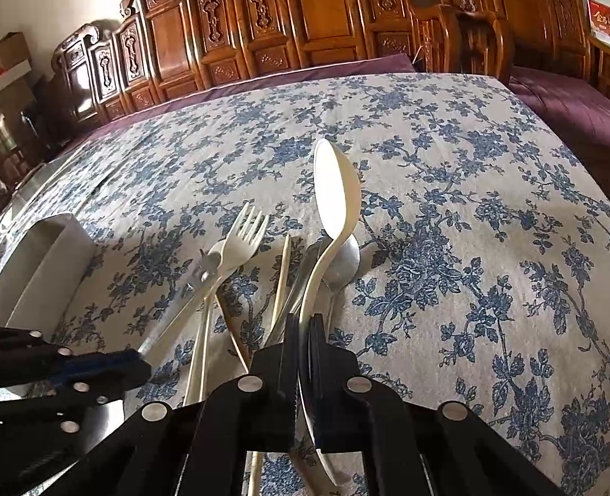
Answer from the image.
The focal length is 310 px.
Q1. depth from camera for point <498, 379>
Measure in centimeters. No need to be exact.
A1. 13

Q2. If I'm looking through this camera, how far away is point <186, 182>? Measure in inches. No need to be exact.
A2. 14

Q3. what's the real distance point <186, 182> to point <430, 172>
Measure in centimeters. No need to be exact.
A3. 28

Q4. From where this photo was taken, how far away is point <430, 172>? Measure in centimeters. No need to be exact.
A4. 27

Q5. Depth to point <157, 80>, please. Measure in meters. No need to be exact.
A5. 1.17

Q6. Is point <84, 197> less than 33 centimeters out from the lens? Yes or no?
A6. no

